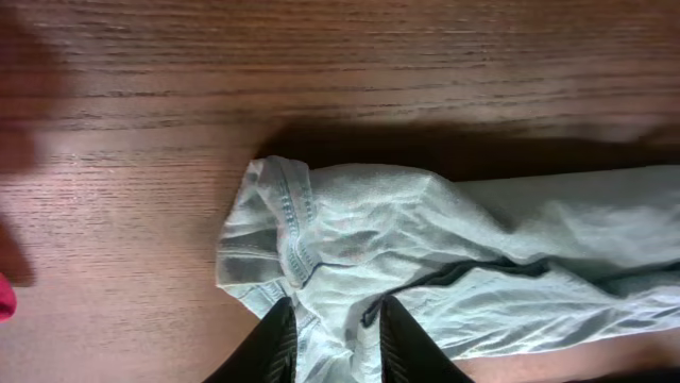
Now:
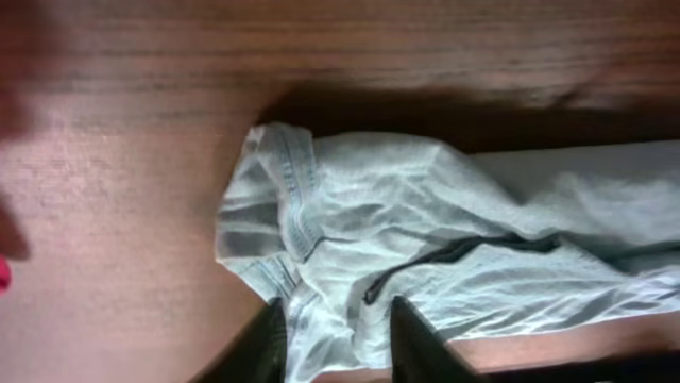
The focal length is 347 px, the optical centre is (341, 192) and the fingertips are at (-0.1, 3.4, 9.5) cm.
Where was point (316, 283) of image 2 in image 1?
[314, 307]
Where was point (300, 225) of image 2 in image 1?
[298, 252]
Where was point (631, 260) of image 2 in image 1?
[620, 282]
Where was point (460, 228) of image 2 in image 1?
[454, 252]
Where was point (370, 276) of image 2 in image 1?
[367, 298]
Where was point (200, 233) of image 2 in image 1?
[200, 258]
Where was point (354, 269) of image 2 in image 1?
[351, 292]
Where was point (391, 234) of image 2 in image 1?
[387, 259]
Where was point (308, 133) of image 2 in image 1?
[305, 166]
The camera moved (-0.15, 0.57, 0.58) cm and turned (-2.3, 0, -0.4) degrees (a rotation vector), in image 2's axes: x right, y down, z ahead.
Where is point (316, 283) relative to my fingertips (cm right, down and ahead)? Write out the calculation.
In image 1: (314, 307)
Lens distortion: small
With the camera's turn undone = (314, 307) rotated by (2.3, 0, 0.4) degrees = (314, 292)
Disparity in y = 292 - 283 = 9 px, too small to triangulate
Depth ≈ 15.9 cm
Right of the camera = (x - centre x) · depth / focal length = (316 - 341) · 15.9 / 347 = -1.1 cm
Down from the camera = (y - centre y) · depth / focal length = (283 - 192) · 15.9 / 347 = 4.2 cm
From the fingertips = (right, down, depth) - fingertips = (-1.1, 4.2, 15.9) - (-0.1, 3.4, 9.5) = (-1.0, 0.8, 6.4) cm
Between the fingers? no
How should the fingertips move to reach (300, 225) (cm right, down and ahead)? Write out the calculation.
In image 1: (298, 252)
Lens distortion: small, but the parallax is too slight for a reliable depth
Depth ≈ 12.8 cm
Right of the camera = (x - centre x) · depth / focal length = (300 - 341) · 12.8 / 347 = -1.5 cm
Down from the camera = (y - centre y) · depth / focal length = (225 - 192) · 12.8 / 347 = 1.2 cm
From the fingertips = (right, down, depth) - fingertips = (-1.5, 1.2, 12.8) - (-0.1, 3.4, 9.5) = (-1.4, -2.2, 3.3) cm
Between the fingers? no
